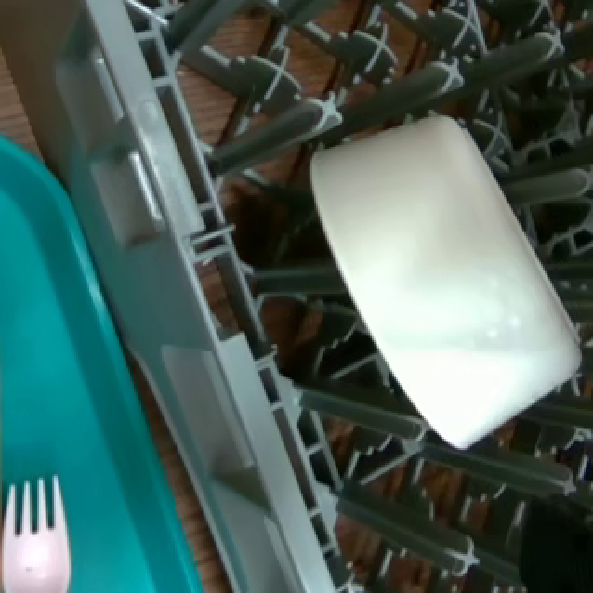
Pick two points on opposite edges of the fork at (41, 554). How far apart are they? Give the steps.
Physical size ≈ 2.5 cm
Edges: (2, 554), (69, 554)
Size in the image = 69 − 2 = 67 px
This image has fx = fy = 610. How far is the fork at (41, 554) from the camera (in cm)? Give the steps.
Distance from the camera = focal length × physical size / size in the image = 610 × 2.5 / 67 = 22.8 cm
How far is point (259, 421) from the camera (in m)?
0.17
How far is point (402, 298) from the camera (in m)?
0.17
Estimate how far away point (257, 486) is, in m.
0.17
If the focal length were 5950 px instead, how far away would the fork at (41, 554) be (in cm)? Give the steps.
Distance from the camera = focal length × physical size / size in the image = 5950 × 2.5 / 67 = 222.0 cm
